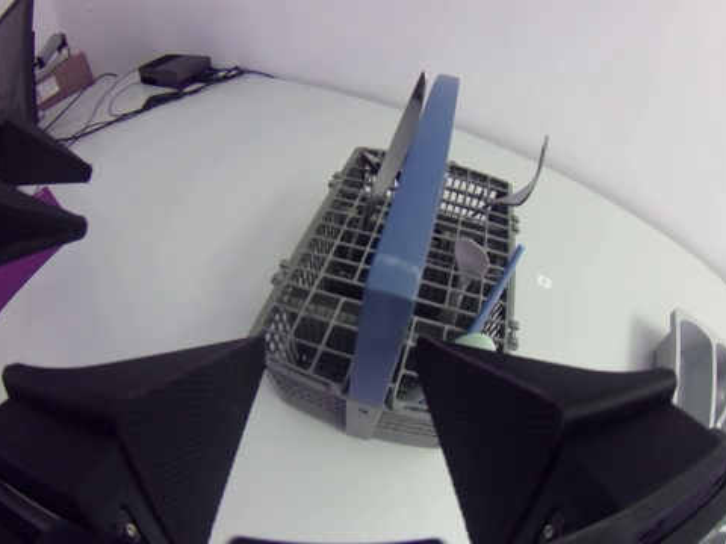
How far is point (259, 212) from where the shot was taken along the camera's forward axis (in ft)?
1.38

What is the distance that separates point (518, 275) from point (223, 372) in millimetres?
366

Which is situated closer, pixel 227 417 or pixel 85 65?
pixel 227 417

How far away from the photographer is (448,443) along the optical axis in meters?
0.09

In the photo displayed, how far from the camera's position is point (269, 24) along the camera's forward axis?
0.61 m

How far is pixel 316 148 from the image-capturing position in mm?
511

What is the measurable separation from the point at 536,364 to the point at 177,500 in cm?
8.6

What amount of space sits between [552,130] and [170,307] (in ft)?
2.03

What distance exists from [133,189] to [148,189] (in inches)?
1.30

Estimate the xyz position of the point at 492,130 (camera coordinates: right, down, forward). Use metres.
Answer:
(0.236, -0.250, 0.550)

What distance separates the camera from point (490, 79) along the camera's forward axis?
48.3 cm

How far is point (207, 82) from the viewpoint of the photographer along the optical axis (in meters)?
0.70

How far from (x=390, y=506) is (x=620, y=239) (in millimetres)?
484

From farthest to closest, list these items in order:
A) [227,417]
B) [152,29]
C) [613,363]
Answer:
[152,29] > [613,363] > [227,417]

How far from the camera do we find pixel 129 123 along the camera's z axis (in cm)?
59.6

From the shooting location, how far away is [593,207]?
0.46 meters

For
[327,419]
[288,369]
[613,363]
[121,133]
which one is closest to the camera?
[288,369]

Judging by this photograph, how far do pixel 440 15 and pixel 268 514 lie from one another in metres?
0.69

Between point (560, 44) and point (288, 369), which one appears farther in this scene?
point (560, 44)

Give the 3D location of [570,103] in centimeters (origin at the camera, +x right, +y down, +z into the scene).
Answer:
(34.1, -26.5, 43.2)

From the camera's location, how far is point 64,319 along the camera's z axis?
0.988ft

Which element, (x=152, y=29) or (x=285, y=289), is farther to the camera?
(x=152, y=29)

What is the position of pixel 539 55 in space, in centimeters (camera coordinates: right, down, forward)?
(28.1, -33.2, 40.5)
